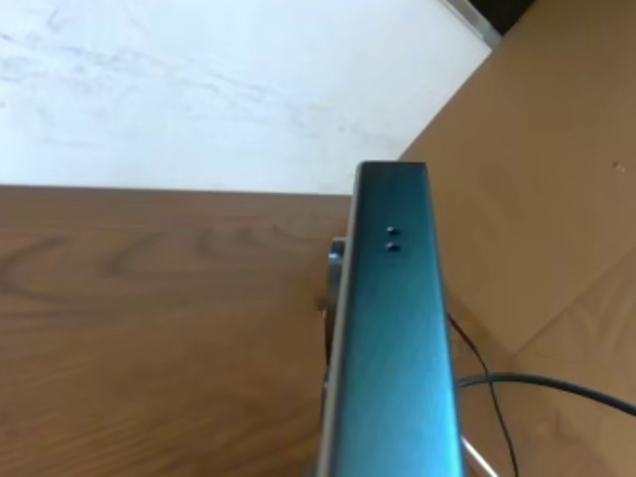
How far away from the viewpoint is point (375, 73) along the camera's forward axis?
89.2cm

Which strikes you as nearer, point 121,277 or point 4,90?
point 4,90

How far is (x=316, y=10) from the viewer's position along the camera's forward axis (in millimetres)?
703

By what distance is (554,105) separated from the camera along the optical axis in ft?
3.32

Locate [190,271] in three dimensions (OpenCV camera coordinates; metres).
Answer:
(-0.132, 0.036, 0.678)

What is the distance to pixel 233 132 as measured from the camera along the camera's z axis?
0.78m

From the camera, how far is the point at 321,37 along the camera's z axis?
743 mm

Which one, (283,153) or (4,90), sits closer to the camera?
(4,90)

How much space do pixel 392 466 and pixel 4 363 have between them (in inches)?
17.64

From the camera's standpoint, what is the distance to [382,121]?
1.02 meters

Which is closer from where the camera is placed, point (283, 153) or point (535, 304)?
point (283, 153)

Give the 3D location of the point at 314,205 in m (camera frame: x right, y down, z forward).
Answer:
(-0.002, -0.055, 1.050)

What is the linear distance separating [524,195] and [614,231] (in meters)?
0.16

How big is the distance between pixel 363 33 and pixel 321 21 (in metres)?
0.09

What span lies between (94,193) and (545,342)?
29.63 inches

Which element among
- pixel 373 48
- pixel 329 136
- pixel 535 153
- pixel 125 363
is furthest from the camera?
pixel 535 153

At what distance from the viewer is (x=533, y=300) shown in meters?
1.04

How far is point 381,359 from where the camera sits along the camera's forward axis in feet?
0.27

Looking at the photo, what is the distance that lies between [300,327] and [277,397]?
0.14 m

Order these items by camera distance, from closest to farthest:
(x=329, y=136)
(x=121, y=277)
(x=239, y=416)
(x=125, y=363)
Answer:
(x=125, y=363) → (x=239, y=416) → (x=121, y=277) → (x=329, y=136)

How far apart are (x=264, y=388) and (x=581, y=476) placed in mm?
616

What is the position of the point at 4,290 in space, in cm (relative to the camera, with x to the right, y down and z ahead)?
(-23.6, 4.1, 50.4)

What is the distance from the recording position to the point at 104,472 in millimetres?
432
